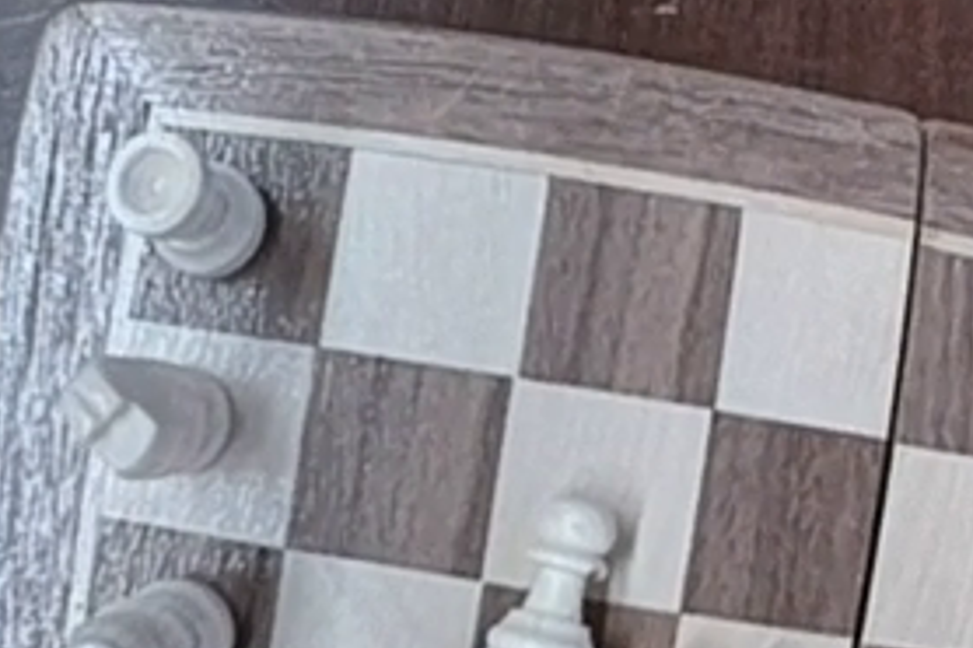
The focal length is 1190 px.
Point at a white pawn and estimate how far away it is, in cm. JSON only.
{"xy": [183, 201], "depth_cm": 14.5}
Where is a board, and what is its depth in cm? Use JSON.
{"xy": [908, 390], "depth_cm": 17.2}
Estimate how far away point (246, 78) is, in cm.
17.5
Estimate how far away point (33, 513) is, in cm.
17.8
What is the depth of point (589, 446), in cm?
17.4
